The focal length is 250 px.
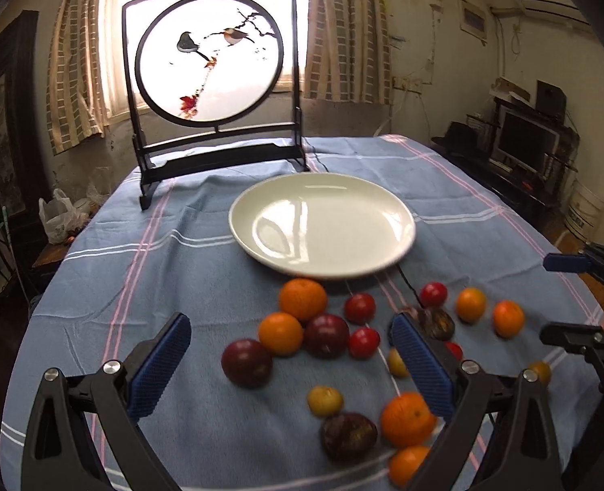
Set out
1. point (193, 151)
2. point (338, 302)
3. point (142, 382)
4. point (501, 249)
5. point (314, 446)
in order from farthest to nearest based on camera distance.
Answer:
point (193, 151), point (501, 249), point (338, 302), point (314, 446), point (142, 382)

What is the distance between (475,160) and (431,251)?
104.7 centimetres

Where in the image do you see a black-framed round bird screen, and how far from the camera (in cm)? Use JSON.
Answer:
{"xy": [209, 61], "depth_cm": 35.5}

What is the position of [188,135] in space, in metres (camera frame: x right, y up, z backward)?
(-0.543, 0.533, -1.026)

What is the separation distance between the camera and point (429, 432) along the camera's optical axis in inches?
4.85

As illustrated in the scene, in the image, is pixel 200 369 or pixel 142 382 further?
pixel 200 369

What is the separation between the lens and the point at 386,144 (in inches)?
28.03

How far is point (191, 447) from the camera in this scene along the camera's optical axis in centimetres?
12.7

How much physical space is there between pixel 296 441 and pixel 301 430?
0.01 metres

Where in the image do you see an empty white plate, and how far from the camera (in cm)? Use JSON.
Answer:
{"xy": [321, 223], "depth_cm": 36.1}

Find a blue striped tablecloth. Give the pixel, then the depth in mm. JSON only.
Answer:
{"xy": [132, 304], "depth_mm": 237}

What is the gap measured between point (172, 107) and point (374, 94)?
91.3 centimetres

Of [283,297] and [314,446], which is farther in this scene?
[283,297]

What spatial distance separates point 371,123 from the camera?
1162mm

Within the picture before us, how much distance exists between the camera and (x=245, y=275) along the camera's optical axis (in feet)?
0.93

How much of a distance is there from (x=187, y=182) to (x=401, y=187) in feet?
1.50

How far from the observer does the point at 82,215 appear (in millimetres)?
825

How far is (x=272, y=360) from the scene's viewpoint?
0.20m

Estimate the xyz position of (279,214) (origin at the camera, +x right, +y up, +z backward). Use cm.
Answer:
(-3.5, 4.8, -37.8)

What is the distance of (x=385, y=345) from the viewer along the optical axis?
8.33 inches
